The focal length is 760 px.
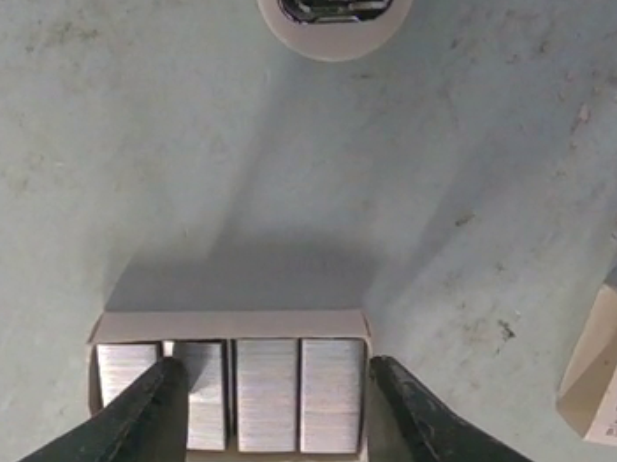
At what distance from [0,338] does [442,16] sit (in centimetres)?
10.9

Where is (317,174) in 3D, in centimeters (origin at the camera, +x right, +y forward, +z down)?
(0.2, 14.9, -1.1)

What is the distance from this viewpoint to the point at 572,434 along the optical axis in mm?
175

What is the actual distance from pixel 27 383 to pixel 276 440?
56mm

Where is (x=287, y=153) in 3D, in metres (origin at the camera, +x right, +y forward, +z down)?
(-0.004, 0.147, -0.015)

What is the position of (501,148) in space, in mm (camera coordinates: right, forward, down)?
(37, 150, -16)

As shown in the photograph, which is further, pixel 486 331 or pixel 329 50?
pixel 486 331

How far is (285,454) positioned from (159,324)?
1.56 inches

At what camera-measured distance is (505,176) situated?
15.2 centimetres

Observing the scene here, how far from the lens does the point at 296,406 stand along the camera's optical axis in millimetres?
156

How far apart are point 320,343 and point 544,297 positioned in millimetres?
49

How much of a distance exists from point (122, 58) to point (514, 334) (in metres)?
0.099

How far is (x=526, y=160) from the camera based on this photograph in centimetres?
15.1

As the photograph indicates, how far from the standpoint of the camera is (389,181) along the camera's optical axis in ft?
0.495

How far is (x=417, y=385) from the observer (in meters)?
0.123

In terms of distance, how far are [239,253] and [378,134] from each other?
0.036 m

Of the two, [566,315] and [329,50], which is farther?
[566,315]

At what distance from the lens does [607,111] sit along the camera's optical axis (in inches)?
5.86

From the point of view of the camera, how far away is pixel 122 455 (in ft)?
0.300

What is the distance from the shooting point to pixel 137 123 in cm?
14.3

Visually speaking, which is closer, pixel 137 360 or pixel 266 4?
pixel 266 4
